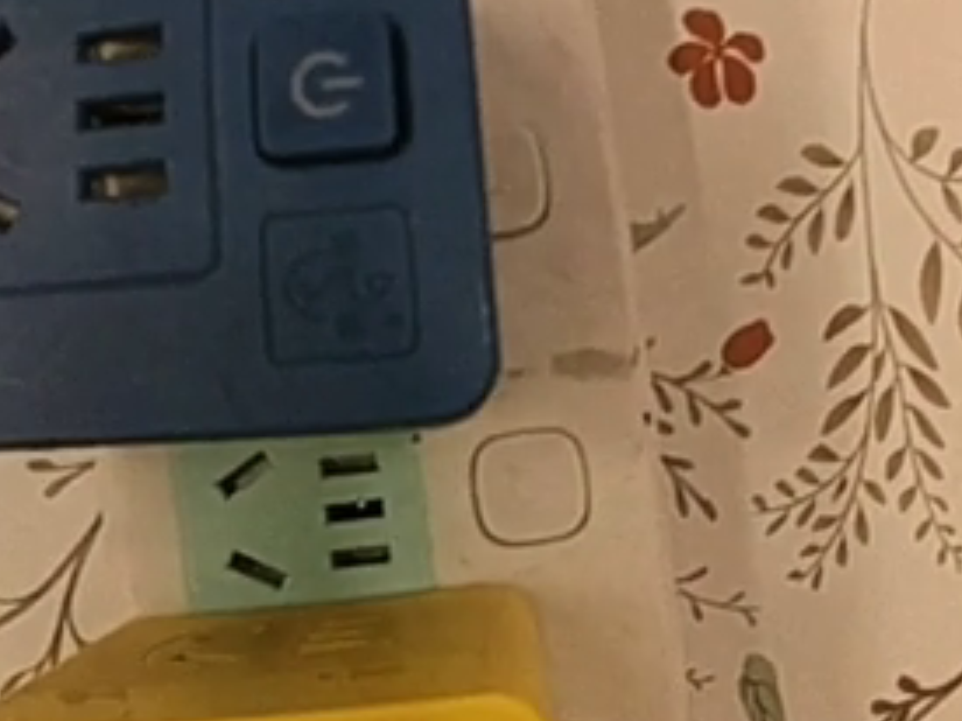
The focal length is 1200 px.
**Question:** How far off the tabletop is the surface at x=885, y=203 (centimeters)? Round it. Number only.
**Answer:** 0

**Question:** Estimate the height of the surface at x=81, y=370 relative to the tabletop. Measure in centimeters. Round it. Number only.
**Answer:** 9

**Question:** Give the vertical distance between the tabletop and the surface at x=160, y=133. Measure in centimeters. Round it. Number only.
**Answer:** 9

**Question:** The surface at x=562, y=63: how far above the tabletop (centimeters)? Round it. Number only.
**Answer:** 3

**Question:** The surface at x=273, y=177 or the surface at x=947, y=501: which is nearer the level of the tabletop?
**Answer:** surface at x=947, y=501

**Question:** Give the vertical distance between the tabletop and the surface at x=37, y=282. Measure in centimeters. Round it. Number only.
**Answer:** 9

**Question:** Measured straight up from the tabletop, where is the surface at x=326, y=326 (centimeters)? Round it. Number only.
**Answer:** 9

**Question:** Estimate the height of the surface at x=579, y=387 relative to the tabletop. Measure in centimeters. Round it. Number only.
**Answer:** 3

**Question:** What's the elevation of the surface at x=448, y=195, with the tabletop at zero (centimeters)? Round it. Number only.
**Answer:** 9

